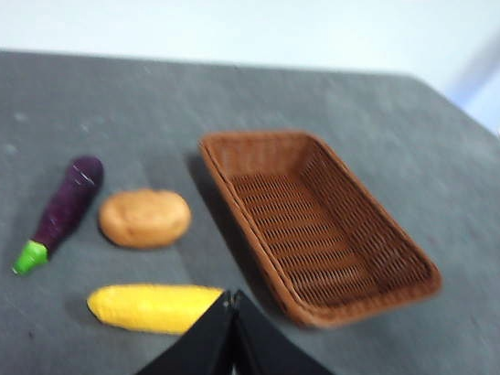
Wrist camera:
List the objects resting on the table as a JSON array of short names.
["eggplant", "bread roll or potato", "yellow corn", "brown woven basket"]
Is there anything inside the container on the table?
No, it is empty.
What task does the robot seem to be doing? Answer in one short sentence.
It seems to be picking up food items from the table, perhaps to put them in the basket.
Straight-line distance, gripper fingertips to the corn located at [153, 307]? A rough figure will do. Spell it out.
Ten inches.
